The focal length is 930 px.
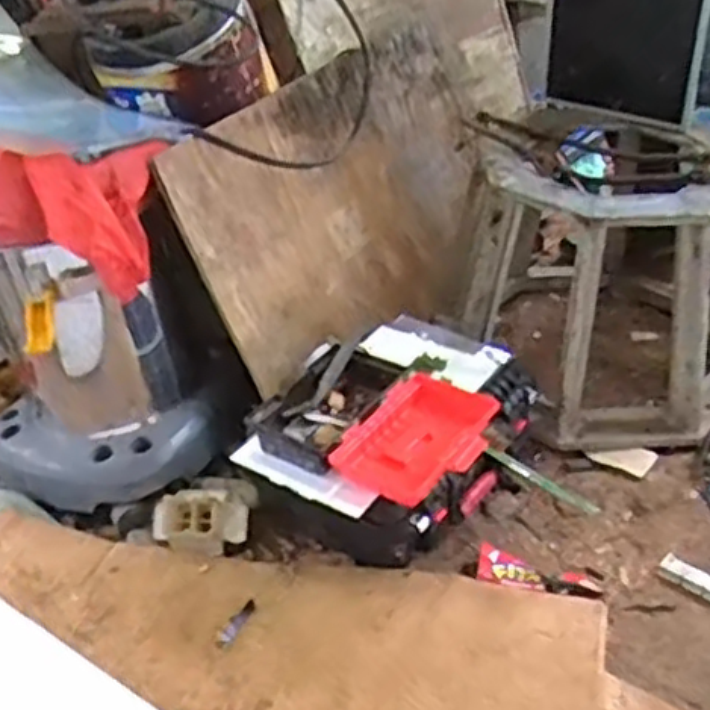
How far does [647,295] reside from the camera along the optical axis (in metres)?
1.664

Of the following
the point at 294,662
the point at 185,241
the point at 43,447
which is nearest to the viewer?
the point at 294,662

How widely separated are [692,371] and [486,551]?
1.344 feet

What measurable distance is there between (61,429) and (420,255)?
25.77 inches

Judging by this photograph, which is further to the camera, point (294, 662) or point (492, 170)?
point (492, 170)

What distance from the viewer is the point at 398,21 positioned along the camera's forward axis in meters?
1.585

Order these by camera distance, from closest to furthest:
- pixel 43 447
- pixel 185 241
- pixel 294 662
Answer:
pixel 294 662
pixel 185 241
pixel 43 447

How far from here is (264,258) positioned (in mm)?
1343

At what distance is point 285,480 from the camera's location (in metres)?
1.148

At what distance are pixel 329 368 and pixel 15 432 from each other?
50.3 cm

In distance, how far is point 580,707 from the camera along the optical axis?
3.170 ft

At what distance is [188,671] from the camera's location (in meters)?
1.082

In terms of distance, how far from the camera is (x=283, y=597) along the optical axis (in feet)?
3.801

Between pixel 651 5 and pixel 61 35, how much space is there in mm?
838

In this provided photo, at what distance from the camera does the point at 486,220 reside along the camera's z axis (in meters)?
1.320

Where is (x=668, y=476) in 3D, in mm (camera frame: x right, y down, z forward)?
(447, 173, 1312)

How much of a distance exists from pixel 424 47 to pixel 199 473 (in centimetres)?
82.5

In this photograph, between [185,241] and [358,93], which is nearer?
[185,241]

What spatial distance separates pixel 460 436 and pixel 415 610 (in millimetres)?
216

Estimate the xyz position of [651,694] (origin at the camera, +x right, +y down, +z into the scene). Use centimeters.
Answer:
(32.1, 36.8, 99.1)

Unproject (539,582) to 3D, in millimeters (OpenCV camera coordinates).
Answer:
(230, 283, 1143)

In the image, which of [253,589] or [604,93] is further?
[604,93]

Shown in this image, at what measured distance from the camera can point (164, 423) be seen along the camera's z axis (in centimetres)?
136.2
